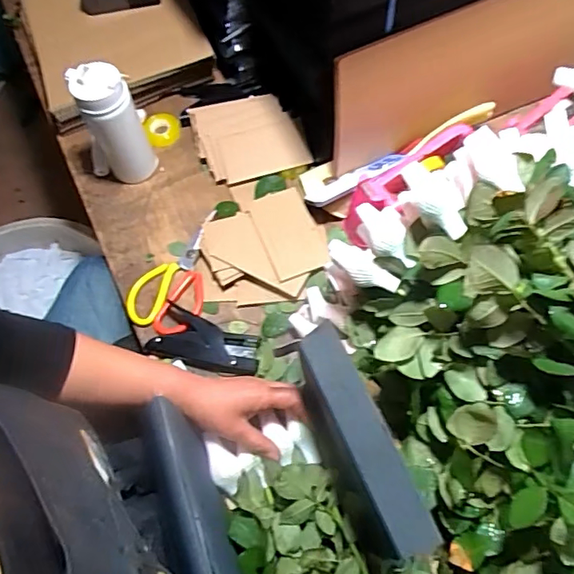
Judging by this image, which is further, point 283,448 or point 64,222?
point 64,222

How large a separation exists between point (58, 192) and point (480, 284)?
6.350ft

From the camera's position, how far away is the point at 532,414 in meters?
0.48

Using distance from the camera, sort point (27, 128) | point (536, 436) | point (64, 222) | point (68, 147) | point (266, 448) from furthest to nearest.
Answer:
1. point (27, 128)
2. point (64, 222)
3. point (68, 147)
4. point (266, 448)
5. point (536, 436)

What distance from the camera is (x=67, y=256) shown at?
4.781ft

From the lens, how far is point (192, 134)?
0.88 meters

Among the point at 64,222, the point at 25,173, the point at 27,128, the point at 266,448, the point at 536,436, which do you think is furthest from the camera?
the point at 27,128

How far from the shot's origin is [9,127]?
2.23m

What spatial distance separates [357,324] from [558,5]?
1.828ft

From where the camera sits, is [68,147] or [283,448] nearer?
[283,448]

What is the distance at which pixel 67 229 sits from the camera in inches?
54.81

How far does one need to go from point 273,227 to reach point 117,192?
10.86 inches

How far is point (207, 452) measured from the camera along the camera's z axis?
0.60m

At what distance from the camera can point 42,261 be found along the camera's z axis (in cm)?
143.9

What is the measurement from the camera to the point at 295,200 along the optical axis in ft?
2.59

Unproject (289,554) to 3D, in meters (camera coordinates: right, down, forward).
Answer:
(0.003, 0.289, 0.562)

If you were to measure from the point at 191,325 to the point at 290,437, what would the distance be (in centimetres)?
20.7

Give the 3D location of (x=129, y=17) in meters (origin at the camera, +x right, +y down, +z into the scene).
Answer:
(-0.287, -0.492, 0.949)

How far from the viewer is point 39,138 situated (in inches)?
87.56

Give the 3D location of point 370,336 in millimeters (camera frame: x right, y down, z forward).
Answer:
(99, 59, 615)

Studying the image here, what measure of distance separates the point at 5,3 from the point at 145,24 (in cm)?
42.4

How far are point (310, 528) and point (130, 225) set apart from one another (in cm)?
52.1

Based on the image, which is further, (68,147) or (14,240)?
(14,240)
